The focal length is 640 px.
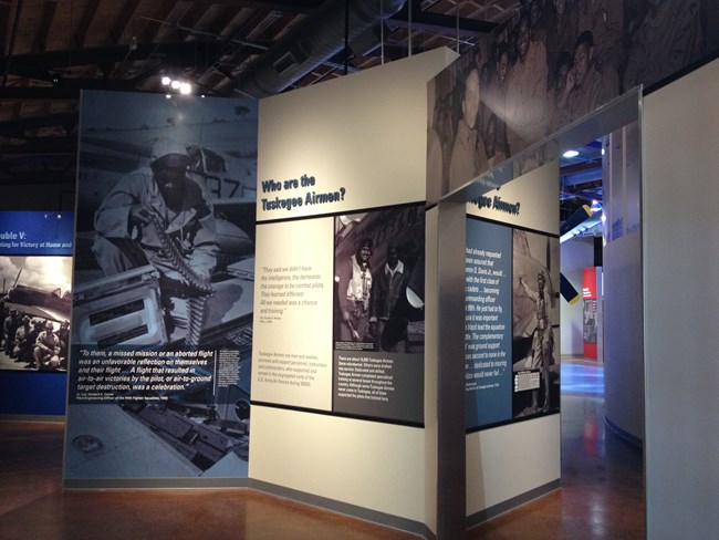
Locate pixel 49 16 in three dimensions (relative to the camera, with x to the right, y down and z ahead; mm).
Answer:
(-3678, -3010, 7621)

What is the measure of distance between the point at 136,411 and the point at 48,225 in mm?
5082

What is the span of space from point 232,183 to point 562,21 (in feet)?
12.7

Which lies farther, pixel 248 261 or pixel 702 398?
pixel 248 261

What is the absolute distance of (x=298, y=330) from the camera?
225 inches

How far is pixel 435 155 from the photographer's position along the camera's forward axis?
4746 millimetres

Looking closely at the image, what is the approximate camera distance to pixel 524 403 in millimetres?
5668

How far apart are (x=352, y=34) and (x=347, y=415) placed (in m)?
3.70

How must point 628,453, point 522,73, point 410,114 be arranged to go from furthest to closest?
point 628,453 > point 410,114 > point 522,73

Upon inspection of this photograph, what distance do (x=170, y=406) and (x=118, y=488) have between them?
0.88 metres

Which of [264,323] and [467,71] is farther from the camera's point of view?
[264,323]

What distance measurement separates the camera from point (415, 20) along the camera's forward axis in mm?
7000

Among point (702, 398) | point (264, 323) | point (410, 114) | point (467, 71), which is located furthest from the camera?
point (264, 323)

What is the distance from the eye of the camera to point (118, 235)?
6176 mm

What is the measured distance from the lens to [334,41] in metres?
6.67

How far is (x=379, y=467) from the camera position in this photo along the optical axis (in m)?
5.05

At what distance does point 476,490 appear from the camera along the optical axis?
5137mm

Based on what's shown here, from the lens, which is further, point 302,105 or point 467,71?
point 302,105

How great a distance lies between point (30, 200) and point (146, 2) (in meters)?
9.17

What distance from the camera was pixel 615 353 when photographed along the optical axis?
970cm

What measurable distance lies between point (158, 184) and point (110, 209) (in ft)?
1.72

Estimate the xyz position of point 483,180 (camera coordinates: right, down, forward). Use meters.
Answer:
(0.79, -0.56, 4.06)

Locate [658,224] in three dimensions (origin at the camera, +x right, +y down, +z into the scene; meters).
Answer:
(1.11, -0.17, 2.39)
